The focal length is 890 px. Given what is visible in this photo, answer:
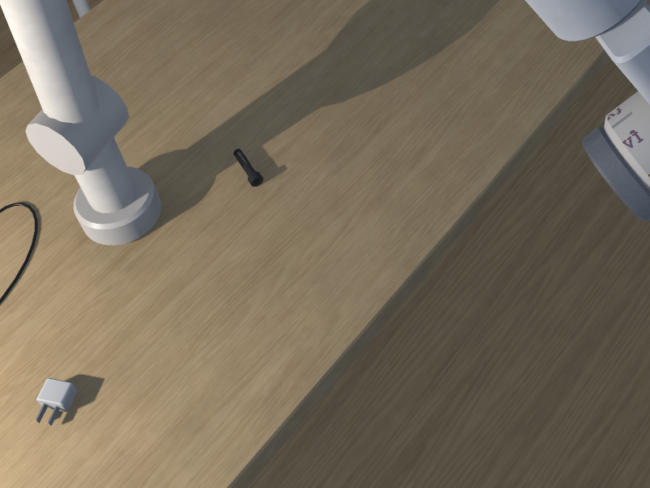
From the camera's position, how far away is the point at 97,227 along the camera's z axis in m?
0.92

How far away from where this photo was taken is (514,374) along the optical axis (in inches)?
62.66

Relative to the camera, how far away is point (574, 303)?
5.462 feet

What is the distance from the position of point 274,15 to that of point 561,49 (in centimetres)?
36.7

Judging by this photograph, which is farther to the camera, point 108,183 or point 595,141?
point 108,183

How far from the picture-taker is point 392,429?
1.56m

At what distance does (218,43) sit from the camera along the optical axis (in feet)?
3.71

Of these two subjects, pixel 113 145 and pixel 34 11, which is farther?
pixel 113 145

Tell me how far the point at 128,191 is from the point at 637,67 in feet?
2.02

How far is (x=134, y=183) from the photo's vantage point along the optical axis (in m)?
0.94

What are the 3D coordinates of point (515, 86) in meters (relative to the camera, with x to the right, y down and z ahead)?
(0.217, -0.179, 1.013)

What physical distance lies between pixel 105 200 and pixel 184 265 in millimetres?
105

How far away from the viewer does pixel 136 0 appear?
1.21 metres

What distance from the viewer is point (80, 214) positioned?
0.93m

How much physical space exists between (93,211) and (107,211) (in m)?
0.02

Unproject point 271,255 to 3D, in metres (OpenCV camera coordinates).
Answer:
(-0.054, 0.012, 0.910)

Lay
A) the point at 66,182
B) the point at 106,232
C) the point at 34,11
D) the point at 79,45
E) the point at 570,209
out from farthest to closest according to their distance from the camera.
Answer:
the point at 570,209, the point at 66,182, the point at 106,232, the point at 79,45, the point at 34,11
